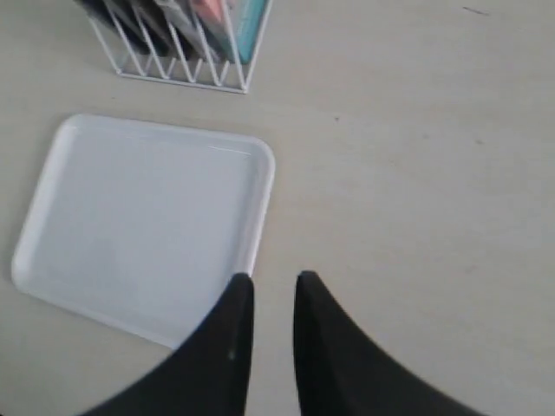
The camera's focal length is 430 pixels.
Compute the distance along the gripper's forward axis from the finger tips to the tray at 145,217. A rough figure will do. ~28cm
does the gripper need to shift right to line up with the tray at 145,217 Nope
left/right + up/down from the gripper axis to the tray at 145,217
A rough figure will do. 12cm to the left and 10cm down
